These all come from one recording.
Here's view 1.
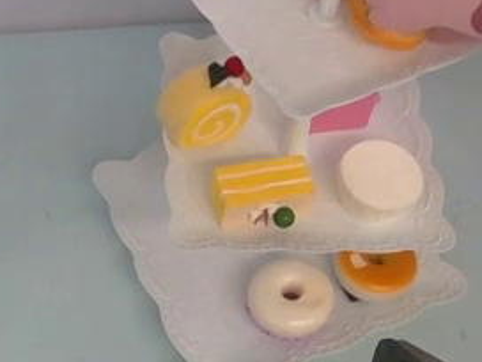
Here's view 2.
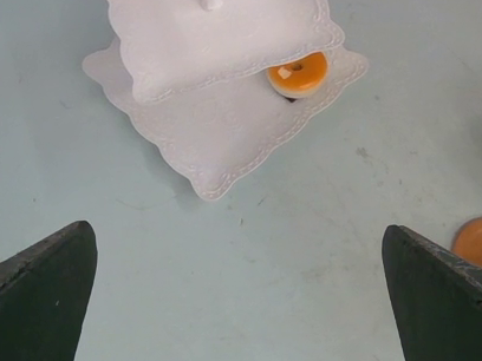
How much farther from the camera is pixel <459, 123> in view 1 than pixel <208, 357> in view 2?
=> 27.5 cm
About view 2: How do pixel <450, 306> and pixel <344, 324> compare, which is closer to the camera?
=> pixel <450, 306>
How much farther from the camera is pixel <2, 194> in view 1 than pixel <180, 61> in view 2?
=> 22.4 cm
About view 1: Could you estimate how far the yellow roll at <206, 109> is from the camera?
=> 52.3 cm
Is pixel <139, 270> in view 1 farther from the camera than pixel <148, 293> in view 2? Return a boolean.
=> true
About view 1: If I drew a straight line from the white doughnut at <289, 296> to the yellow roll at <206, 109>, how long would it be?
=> 18.0 cm
